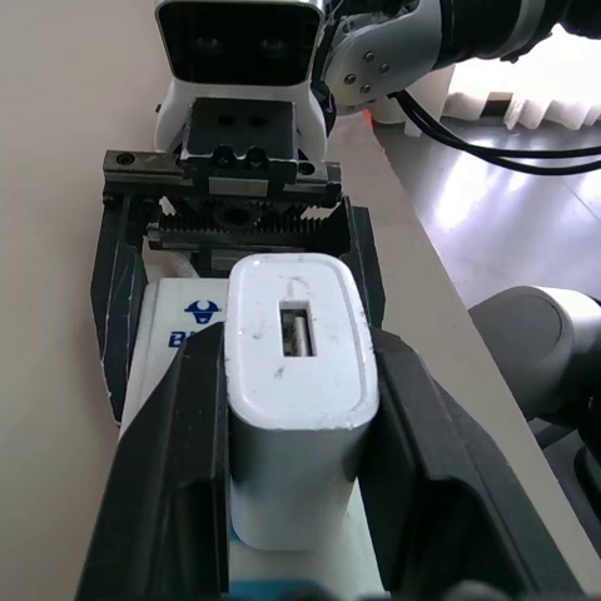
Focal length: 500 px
The white charger at (299, 401) — how wide is it in reality? Tell me briefly.
Answer: The width across the white charger at (299, 401) works out to 0.022 m.
Tell me the actual length of the white charger at (299, 401). Tell me briefly.
Answer: The estimated length of the white charger at (299, 401) is 0.055 m.
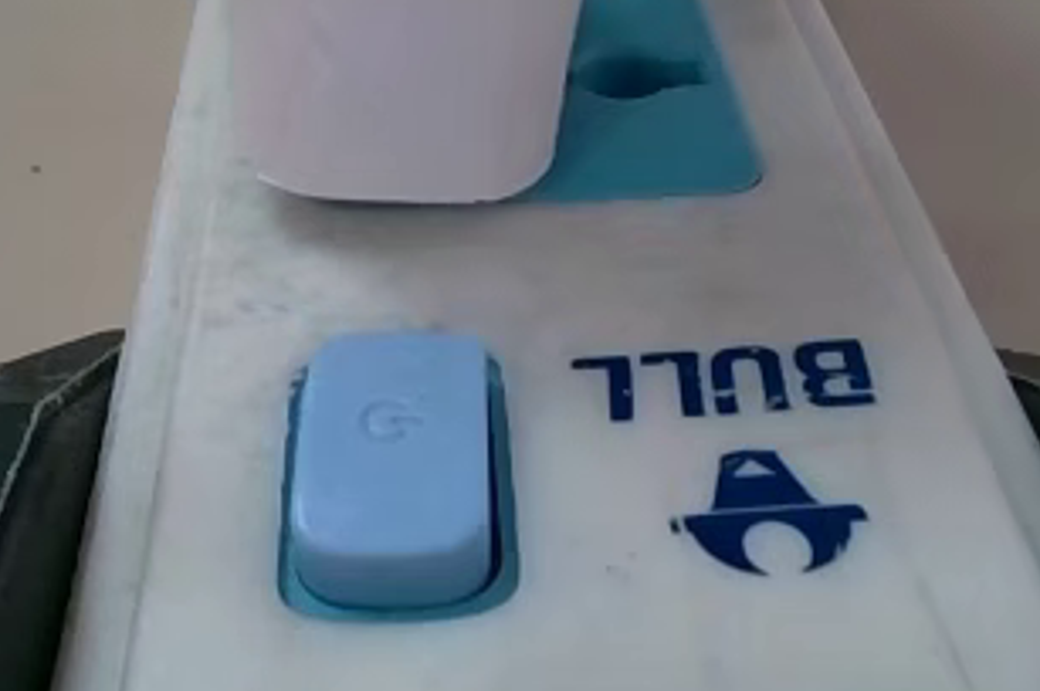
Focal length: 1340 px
The blue switch at (394, 472) — how wide is it in reality? Tell me briefly.
Answer: The width across the blue switch at (394, 472) works out to 0.012 m.
